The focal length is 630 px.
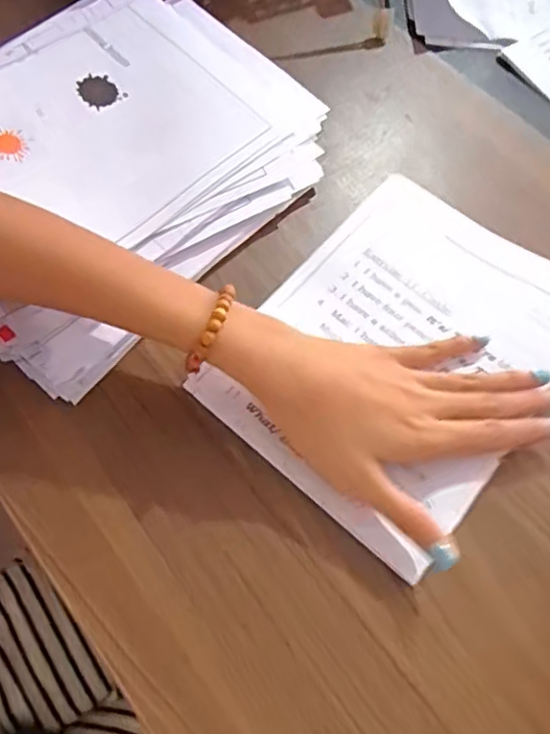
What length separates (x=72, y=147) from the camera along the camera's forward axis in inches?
14.38

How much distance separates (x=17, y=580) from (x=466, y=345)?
15.05 inches

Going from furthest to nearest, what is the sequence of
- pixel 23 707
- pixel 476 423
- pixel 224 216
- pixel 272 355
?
1. pixel 23 707
2. pixel 224 216
3. pixel 476 423
4. pixel 272 355

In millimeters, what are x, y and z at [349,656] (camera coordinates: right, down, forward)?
(32, 131, 301)

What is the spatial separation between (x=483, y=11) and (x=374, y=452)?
1.292 feet

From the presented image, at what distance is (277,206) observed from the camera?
39.0cm

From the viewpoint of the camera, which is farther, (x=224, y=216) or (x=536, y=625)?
(x=224, y=216)

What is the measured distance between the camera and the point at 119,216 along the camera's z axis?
0.357 metres

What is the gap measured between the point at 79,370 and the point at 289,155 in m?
0.189

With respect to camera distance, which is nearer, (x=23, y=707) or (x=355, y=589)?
(x=355, y=589)

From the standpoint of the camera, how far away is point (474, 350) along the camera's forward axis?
0.369 metres

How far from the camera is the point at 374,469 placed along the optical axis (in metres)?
0.302

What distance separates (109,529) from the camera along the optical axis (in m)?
0.307

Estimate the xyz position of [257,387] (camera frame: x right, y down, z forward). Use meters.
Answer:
(-0.009, 0.009, 0.299)

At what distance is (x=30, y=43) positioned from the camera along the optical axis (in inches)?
15.43

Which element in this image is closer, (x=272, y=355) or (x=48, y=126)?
(x=272, y=355)

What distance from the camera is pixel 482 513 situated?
0.334 m

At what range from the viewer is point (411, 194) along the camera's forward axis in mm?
415

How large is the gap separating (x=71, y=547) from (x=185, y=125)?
10.07 inches

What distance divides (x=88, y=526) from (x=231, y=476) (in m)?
0.075

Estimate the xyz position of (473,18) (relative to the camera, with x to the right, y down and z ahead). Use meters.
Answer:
(0.153, -0.272, 0.497)

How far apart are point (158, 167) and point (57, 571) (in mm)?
232

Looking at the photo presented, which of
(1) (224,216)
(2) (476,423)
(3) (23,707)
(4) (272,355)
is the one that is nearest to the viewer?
(4) (272,355)
